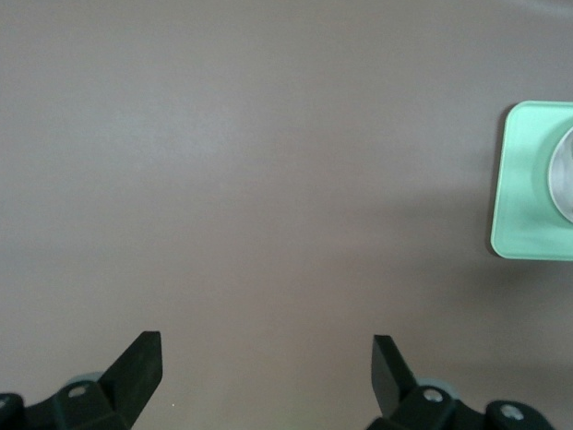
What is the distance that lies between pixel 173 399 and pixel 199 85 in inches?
22.51

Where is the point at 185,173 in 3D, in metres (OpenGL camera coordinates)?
(-0.172, 0.072, -0.615)

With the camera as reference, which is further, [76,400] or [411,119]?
[411,119]

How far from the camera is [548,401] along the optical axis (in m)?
0.656

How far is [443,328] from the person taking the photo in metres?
0.642

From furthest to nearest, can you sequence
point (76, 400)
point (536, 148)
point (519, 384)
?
point (519, 384)
point (536, 148)
point (76, 400)

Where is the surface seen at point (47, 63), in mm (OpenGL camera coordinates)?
(-396, 251, -594)

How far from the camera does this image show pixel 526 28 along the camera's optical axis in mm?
576

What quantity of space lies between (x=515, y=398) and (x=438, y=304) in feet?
0.786

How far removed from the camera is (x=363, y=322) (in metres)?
0.643

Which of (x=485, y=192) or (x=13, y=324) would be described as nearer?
(x=485, y=192)

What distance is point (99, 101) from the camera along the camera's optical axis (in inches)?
23.67

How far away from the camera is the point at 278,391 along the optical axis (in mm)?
662

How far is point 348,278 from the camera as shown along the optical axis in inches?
24.96

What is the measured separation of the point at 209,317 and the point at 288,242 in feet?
0.656

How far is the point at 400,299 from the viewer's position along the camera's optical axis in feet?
2.090

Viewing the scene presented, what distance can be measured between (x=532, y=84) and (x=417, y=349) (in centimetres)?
49.7

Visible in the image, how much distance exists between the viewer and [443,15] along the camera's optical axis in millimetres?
576

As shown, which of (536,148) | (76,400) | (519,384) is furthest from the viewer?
(519,384)

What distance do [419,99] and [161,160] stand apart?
0.445 meters

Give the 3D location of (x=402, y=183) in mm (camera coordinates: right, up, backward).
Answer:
(199, 54, -611)

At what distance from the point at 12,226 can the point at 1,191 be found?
6.3 cm

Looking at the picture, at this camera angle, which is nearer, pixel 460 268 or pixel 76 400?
pixel 76 400
